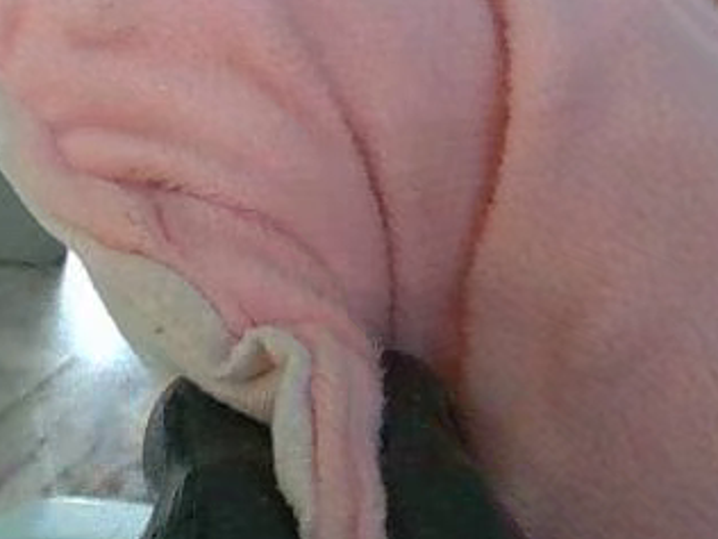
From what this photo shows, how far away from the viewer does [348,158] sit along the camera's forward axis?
0.307 feet

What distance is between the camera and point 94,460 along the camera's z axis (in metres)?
1.163

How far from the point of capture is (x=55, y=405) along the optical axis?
1.232 meters

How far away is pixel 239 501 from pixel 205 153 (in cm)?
3.7

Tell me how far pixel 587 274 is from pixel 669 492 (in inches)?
0.86

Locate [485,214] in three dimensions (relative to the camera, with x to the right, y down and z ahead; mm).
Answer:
(13, -5, 98)

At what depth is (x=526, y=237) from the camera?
0.095 m

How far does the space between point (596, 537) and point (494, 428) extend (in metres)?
0.014

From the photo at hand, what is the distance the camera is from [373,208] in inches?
3.69

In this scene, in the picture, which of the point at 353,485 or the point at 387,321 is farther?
the point at 387,321

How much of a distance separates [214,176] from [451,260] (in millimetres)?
26

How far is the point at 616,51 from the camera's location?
107mm

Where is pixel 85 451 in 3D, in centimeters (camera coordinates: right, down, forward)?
(-36.0, 24.0, 117.2)

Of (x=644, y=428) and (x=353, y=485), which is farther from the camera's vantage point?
(x=644, y=428)

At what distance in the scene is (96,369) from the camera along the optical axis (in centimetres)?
131.7

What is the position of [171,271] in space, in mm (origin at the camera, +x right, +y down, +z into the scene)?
(-17, 0, 82)

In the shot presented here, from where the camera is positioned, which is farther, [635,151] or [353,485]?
[635,151]

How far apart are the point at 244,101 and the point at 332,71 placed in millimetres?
11

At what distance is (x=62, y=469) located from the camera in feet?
3.722

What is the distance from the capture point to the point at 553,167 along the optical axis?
0.098 meters

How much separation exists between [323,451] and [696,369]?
39 millimetres
